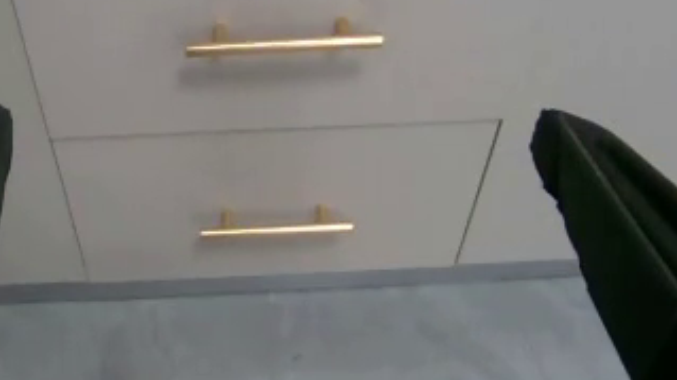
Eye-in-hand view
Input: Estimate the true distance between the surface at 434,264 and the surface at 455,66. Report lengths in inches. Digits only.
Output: 12.2
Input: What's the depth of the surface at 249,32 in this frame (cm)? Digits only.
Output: 57.3
